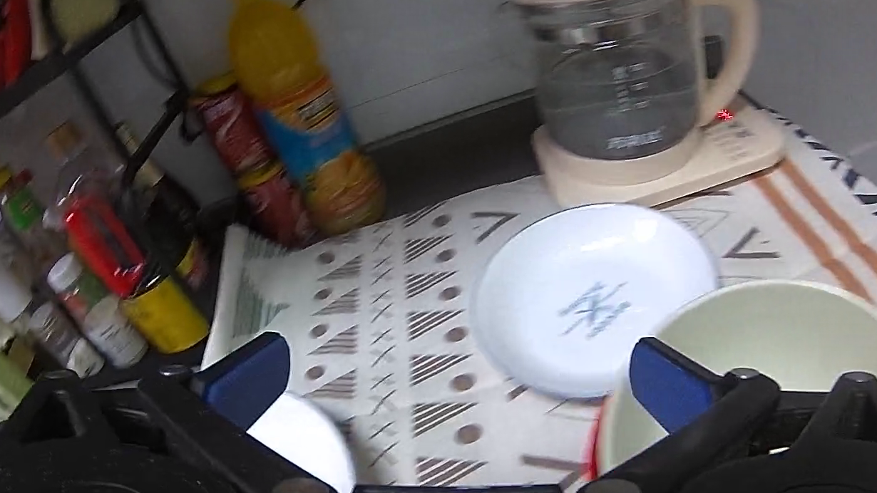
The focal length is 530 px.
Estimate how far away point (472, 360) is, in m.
0.384
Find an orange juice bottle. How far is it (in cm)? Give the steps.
Position in the image: (299, 97)
Endpoints: (258, 120), (333, 85)
Apparent size = sqrt((333 - 258)^2 + (120 - 85)^2) = 83 px
Actual size: about 7.8 cm
Distance from the camera = focal length * actual size / apparent size = 530 * 7.8 / 83 = 49.8 cm
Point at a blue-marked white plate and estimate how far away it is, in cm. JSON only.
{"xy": [593, 298], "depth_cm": 38.8}
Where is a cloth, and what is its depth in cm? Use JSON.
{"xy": [414, 311], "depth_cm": 44.2}
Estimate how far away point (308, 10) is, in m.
0.504
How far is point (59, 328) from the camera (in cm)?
45.6
